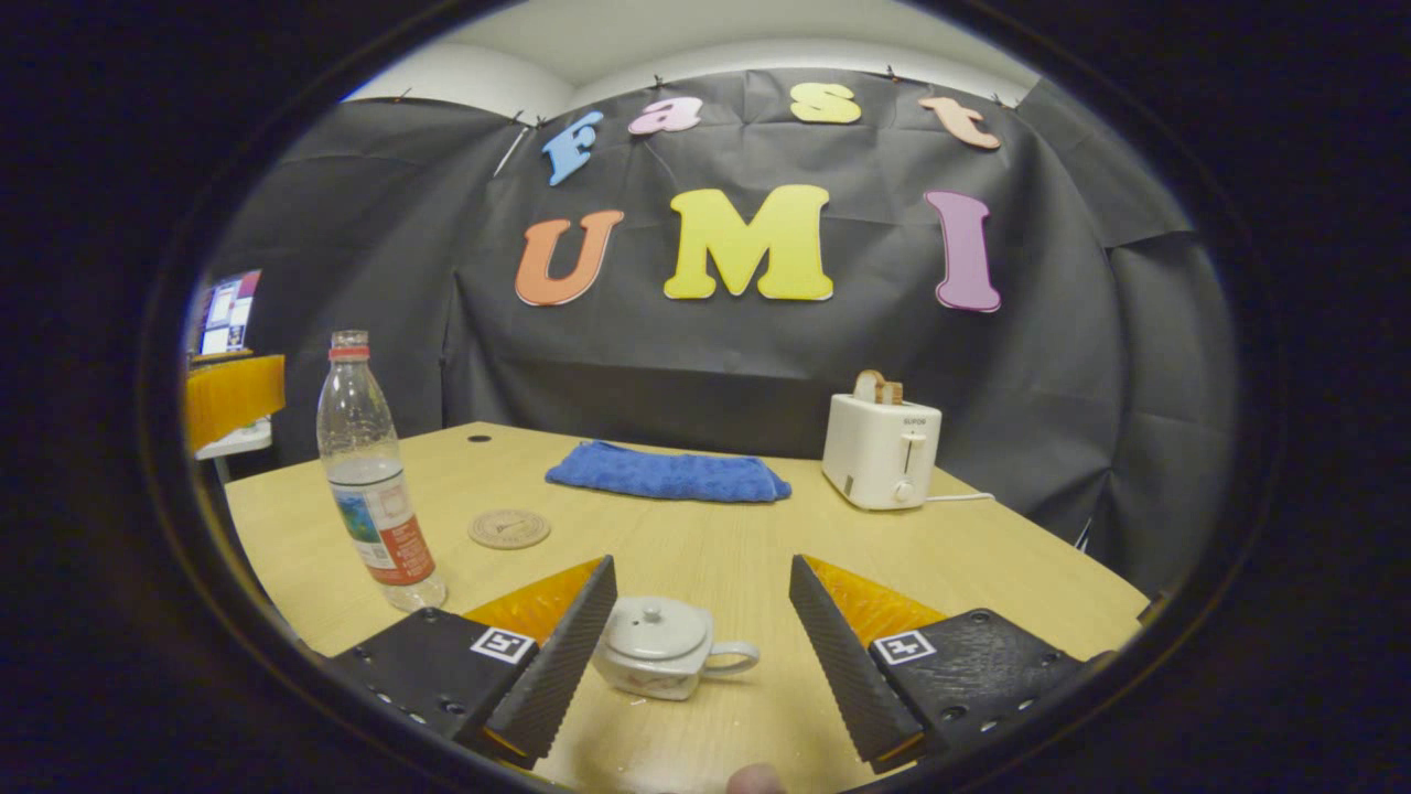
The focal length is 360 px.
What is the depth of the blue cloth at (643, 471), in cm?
55.4
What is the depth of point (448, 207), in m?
0.902
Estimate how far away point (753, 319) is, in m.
0.739
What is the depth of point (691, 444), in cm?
85.5
